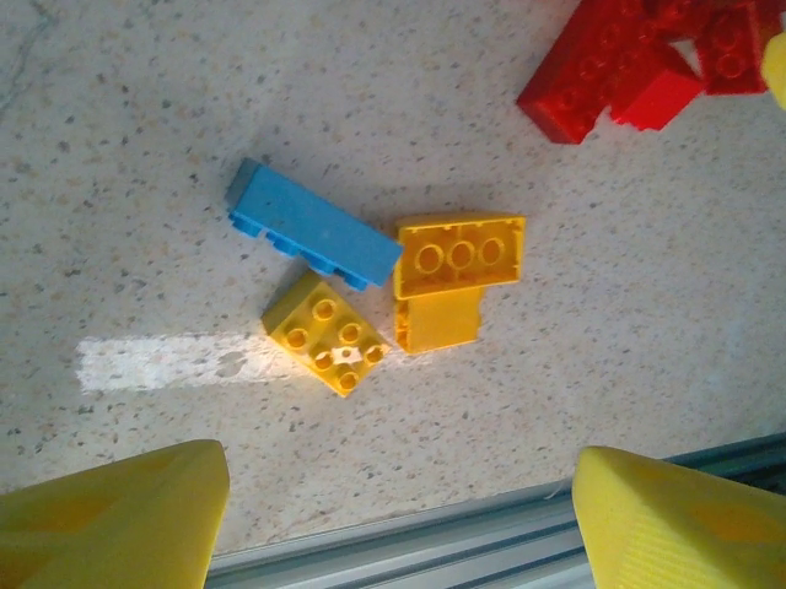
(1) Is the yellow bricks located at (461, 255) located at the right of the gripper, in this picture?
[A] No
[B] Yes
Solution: [B] Yes
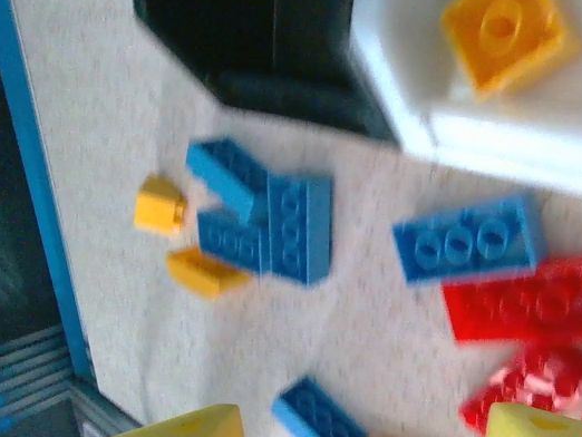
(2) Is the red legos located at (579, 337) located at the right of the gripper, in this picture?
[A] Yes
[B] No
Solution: [A] Yes
